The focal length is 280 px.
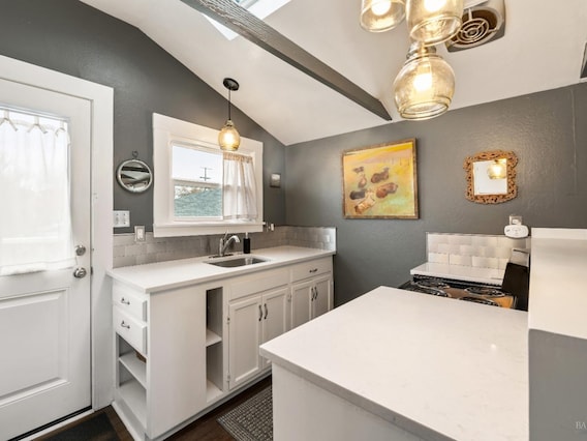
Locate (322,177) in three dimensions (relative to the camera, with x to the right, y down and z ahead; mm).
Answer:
(321, -483, 3132)

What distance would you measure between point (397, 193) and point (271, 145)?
4.93ft

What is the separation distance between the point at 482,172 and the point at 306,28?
1695 mm

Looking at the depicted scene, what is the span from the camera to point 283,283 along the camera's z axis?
2370mm

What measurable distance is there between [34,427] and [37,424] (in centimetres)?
1

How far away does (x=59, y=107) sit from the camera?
1694mm

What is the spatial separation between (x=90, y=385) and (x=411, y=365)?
2.12 metres

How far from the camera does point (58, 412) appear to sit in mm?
1683

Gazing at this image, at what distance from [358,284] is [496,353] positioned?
2.11 metres

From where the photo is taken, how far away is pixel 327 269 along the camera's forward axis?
9.66 ft

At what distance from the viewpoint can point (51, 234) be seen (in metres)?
1.65

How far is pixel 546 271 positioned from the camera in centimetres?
78

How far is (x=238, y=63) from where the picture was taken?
2254 mm

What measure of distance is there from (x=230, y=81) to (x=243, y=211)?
3.95 feet

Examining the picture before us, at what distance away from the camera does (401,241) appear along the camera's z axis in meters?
2.64

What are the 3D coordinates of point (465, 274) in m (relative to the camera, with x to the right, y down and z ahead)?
(1.25, 0.40, 2.09)

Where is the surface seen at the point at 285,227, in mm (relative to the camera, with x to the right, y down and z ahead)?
(-107, 84, 3460)

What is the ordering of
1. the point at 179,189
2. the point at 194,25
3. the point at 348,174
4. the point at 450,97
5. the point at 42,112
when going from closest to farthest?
the point at 450,97 < the point at 42,112 < the point at 194,25 < the point at 179,189 < the point at 348,174

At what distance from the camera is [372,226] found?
9.20ft

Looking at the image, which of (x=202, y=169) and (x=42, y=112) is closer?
(x=42, y=112)

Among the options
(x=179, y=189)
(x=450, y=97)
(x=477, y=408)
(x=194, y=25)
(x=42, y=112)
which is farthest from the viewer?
(x=179, y=189)

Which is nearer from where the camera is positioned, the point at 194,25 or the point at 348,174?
the point at 194,25

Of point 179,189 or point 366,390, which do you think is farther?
point 179,189
